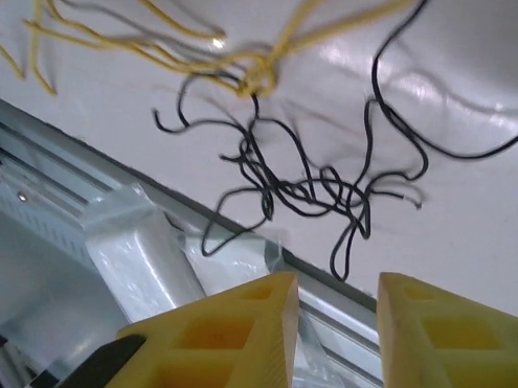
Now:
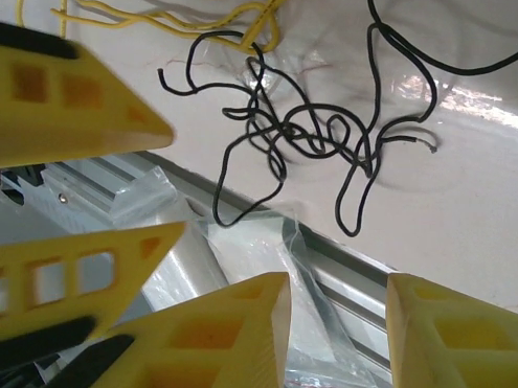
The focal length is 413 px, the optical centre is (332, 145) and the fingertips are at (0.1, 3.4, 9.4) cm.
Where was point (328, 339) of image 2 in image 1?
[302, 347]
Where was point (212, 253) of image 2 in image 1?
[192, 267]
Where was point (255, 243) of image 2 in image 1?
[239, 264]
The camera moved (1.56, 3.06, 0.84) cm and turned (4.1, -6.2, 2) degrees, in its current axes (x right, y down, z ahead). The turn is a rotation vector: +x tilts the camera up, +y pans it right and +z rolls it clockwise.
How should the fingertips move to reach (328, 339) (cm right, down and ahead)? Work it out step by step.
Match in image 1: (302, 347)
Lens distortion: small
With the camera's turn undone = (302, 347) rotated by (-4.1, 6.2, -2) degrees = (354, 385)
Shift in y = 385 - 339 = 46 px
Pixels from centre = 385 - 145 = 240 px
Depth = (focal length * move down - pixels from centre * move ahead) / shift = (413 * 3.06 - 240 * 0.84) / 46 = (1263.78 - 201.6) / 46 = 1062.18 / 46 = 23.1 cm
Right of the camera = (x - centre x) * depth / focal length = (328 - 332) * 23.1 / 413 = -0.2 cm
Down from the camera = (y - centre y) * depth / focal length = (339 - 145) * 23.1 / 413 = 10.9 cm
Offset = (right, down, depth) - fingertips = (-0.2, 10.9, 23.1) - (0.1, 3.4, 9.4) = (-0.3, 7.5, 13.7) cm
Between the fingers? no
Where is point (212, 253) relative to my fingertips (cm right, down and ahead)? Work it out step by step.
Match in image 1: (192, 267)
Lens distortion: small
With the camera's turn undone = (192, 267) rotated by (-4.1, 6.2, -2) degrees = (242, 300)
Shift in y = 300 - 253 = 47 px
Pixels from centre = 300 - 145 = 155 px
Depth = (focal length * move down - pixels from centre * move ahead) / shift = (413 * 3.06 - 155 * 0.84) / 47 = (1263.78 - 130.2) / 47 = 1133.58 / 47 = 24.1 cm
Right of the camera = (x - centre x) * depth / focal length = (212 - 332) * 24.1 / 413 = -7.0 cm
Down from the camera = (y - centre y) * depth / focal length = (253 - 145) * 24.1 / 413 = 6.3 cm
Offset = (right, down, depth) - fingertips = (-7.0, 6.3, 24.1) - (0.1, 3.4, 9.4) = (-7.1, 2.9, 14.7) cm
Between the fingers? no
